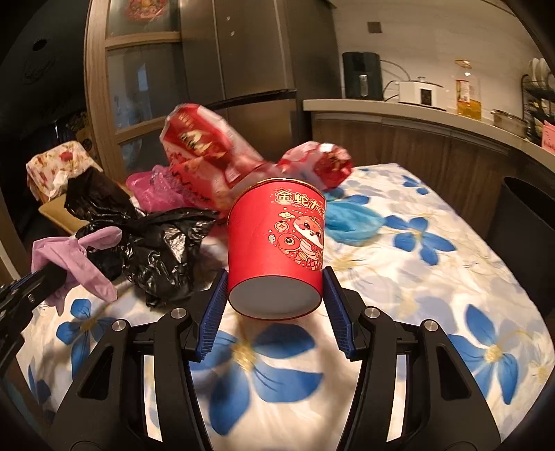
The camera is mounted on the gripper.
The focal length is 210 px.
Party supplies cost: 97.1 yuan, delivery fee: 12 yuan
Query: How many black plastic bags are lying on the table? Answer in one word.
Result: One
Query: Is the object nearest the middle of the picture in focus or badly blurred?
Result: It is in focus, with its printed design clearly visible.
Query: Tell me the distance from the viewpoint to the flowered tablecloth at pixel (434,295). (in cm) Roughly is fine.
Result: approximately 14 cm
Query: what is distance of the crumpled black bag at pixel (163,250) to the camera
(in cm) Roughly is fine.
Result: approximately 15 cm
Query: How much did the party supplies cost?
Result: The party supplies cost 97.1 yuan.
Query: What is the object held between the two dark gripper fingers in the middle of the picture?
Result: It is a red paper cup with a cartoon design and Chinese characters, held upside down.
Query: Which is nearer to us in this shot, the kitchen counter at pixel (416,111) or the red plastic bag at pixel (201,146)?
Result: the red plastic bag
